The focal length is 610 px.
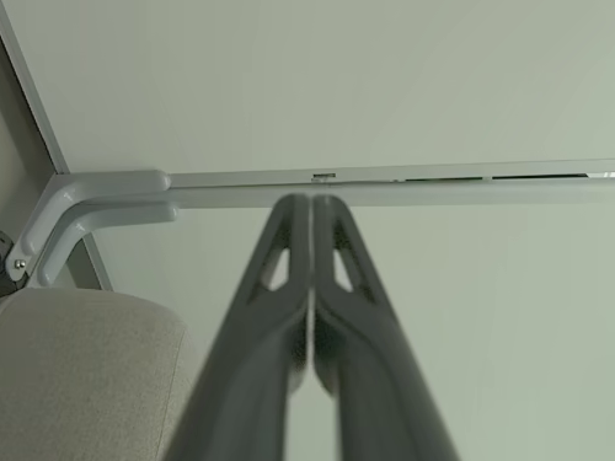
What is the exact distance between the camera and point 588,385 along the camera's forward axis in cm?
128.0

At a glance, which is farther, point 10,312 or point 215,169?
point 215,169

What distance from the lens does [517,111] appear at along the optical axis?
84.2 cm

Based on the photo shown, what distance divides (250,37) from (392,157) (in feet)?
0.921

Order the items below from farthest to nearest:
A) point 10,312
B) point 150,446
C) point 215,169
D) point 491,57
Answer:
point 215,169
point 491,57
point 10,312
point 150,446

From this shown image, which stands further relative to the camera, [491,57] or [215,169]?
[215,169]

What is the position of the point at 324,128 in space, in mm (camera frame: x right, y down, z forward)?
(25, -149, 872)

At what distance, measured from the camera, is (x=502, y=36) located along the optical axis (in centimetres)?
76.4

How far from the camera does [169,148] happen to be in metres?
0.902

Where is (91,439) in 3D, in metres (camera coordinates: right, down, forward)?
(-0.200, 0.194, 0.571)

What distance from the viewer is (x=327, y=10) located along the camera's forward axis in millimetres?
746

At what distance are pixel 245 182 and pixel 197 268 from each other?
218mm

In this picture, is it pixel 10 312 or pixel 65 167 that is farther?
pixel 65 167

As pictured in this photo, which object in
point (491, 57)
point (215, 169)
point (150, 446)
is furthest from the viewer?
point (215, 169)

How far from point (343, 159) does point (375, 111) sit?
0.095m

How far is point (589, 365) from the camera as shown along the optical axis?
123.2 centimetres

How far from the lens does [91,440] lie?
57.2 centimetres

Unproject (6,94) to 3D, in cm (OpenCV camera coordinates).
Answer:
(-45.2, -20.5, 88.5)

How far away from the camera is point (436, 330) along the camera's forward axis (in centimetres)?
117.5

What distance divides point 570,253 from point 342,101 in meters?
0.482

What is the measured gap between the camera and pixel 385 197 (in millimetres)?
953

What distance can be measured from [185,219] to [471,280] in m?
0.507

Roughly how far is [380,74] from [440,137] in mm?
139
